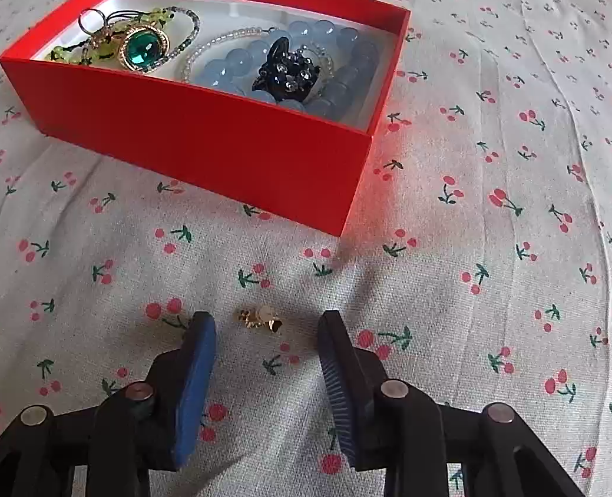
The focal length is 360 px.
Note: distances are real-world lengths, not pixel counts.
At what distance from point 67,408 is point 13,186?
11.6 cm

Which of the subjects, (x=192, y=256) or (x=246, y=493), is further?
(x=192, y=256)

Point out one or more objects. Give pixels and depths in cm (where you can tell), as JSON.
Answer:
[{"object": "pale blue bead bracelet", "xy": [338, 67]}, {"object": "green-stone pendant", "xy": [144, 49], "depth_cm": 12.4}, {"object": "white sheet", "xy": [544, 244], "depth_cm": 13.8}]

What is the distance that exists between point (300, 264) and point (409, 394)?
68 mm

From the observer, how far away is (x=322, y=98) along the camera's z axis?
123 mm

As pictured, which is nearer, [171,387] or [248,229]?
[171,387]

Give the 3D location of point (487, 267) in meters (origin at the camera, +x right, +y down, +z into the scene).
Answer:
(0.072, 0.008, 0.131)

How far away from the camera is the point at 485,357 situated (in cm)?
11.5

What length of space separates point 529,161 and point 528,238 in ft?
0.169

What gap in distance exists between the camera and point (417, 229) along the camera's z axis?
13.8cm

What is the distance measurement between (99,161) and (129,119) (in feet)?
0.145

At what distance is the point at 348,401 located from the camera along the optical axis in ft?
0.257

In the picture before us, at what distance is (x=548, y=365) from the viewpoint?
0.374 ft

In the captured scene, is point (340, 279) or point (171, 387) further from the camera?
point (340, 279)

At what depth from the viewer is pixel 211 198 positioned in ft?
0.470

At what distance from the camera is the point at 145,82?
0.331 feet

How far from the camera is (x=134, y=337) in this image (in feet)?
0.381

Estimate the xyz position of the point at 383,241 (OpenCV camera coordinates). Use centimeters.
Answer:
(2.9, -0.3, 13.6)
